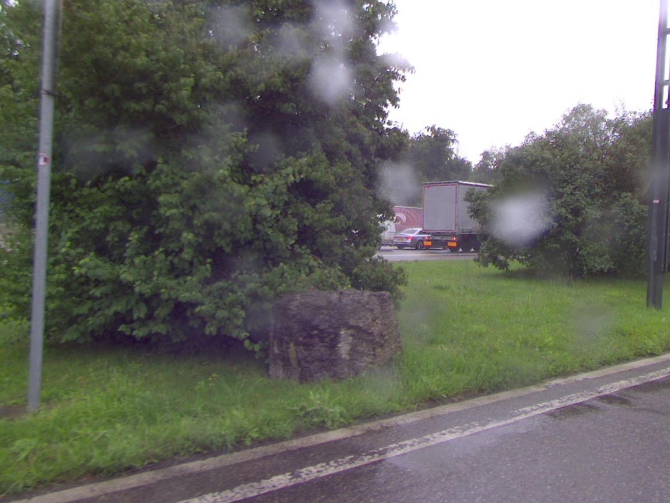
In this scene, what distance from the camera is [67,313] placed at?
590cm

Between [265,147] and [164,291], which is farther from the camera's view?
[265,147]

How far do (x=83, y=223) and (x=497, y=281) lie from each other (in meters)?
8.58

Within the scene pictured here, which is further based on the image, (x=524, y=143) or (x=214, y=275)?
(x=524, y=143)

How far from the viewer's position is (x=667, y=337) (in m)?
6.96

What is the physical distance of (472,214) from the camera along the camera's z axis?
14773 millimetres

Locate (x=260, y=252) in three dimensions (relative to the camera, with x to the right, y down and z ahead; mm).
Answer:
(-749, 6, 5871)

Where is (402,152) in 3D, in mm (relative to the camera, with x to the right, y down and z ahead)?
(895, -1278, 7630)

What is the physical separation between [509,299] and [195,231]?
21.3ft

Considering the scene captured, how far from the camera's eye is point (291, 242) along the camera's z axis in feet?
19.4

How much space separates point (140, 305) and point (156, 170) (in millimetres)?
1250

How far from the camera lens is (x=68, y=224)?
563cm

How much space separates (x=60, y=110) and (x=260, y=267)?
101 inches

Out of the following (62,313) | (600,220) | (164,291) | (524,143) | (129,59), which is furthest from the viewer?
(524,143)

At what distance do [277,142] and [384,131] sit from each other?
5.06ft

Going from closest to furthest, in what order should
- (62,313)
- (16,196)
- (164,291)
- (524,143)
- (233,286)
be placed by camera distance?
(164,291), (233,286), (62,313), (16,196), (524,143)

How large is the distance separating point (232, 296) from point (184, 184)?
104cm

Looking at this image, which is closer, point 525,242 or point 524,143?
point 525,242

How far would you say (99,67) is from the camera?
16.1 ft

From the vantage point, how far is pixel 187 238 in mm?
5230

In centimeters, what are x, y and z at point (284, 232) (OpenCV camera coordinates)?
(-51, -19, 583)

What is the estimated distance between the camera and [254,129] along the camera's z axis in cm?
658

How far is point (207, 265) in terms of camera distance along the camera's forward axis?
594 cm
